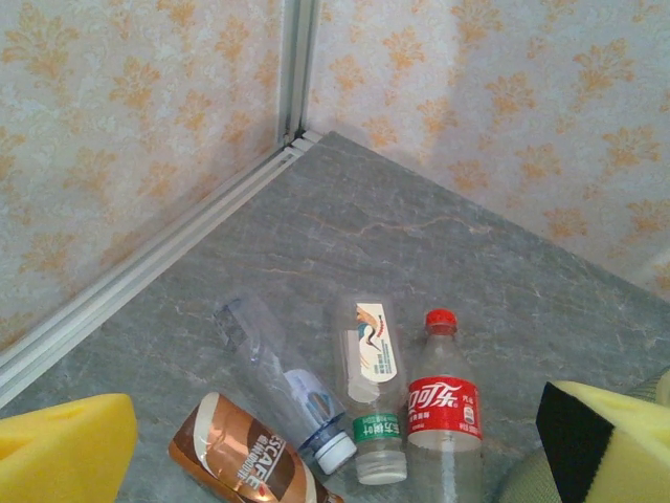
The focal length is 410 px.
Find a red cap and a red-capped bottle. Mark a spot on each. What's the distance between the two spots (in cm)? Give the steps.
Red cap: pixel (438, 319), depth ≈ 41.7 cm
Red-capped bottle: pixel (445, 427), depth ≈ 33.4 cm
Difference in the image plane ≈ 7.6 cm
Depth difference = 41.7 − 33.4 = 8.3 cm
Straight-line distance = √(difference in the image plane² + depth difference²) = √(7.6² + 8.3²) = 11.3 cm
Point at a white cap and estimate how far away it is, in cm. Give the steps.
Location: (333, 455)
Opposite edges: (320, 465), (351, 440)
Apparent span = √((351 − 320)² + (465 − 440)²) = 40 px
Physical span ≈ 3.1 cm
Distance from the camera = focal length × physical span ÷ apparent span = 410 × 3.1 ÷ 40 = 31.8 cm
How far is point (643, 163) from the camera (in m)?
0.454
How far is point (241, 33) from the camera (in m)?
0.488
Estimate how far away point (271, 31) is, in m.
0.535
